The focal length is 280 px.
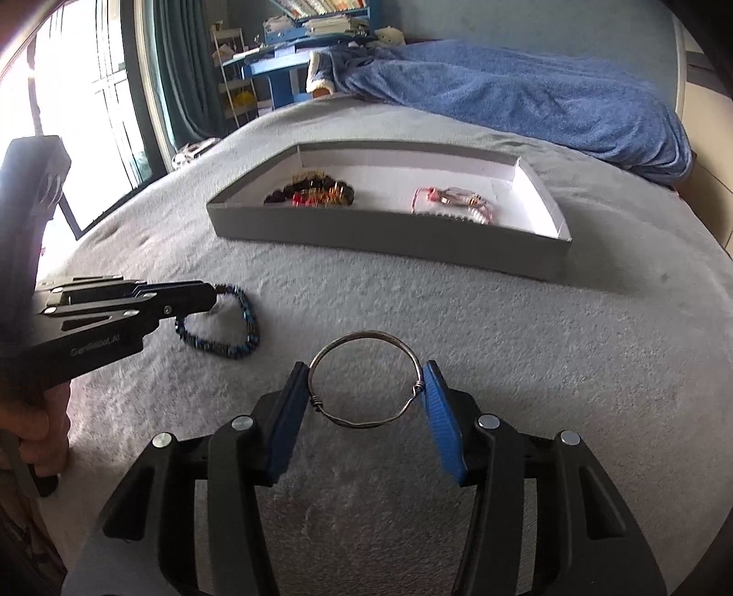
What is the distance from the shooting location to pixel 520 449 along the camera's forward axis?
6.0 cm

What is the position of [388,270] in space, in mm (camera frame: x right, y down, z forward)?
(17, -21, 189)

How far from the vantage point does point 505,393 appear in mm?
122

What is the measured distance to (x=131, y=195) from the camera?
1405mm

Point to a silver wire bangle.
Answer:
(367, 339)

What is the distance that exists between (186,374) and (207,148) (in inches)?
67.08

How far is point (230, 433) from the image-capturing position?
69mm

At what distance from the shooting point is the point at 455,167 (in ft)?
0.997

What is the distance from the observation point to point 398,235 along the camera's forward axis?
0.606 ft

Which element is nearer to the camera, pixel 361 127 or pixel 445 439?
pixel 445 439

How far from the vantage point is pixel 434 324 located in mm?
155

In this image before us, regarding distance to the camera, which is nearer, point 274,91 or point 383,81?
point 383,81

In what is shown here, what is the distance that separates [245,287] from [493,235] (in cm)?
17.0

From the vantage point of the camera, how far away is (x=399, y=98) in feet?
2.501

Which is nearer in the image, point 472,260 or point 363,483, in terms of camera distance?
point 363,483

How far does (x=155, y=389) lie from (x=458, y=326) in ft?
0.601

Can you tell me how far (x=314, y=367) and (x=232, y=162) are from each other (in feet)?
1.421

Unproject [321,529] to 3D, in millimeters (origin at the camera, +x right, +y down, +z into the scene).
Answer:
(-16, 90, 84)
